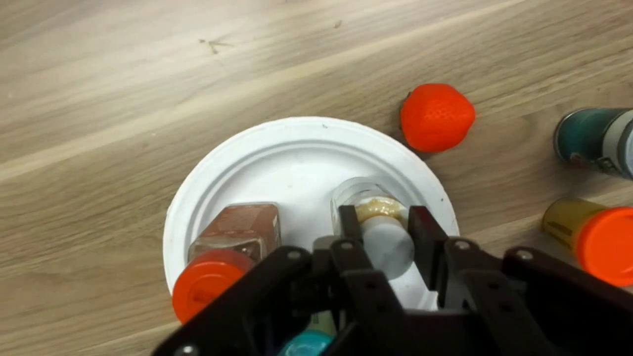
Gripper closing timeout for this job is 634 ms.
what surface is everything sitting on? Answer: It's all on a light wood-grain surface.
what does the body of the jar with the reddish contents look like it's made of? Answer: clear glass or plastic
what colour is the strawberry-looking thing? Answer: It's bright red with a bit of orange.
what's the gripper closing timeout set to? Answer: The gripper closing timeout is 634 ms.
quick check: pixel (446, 134) or the plate at (299, 166) closer to cam? Answer: pixel (446, 134)
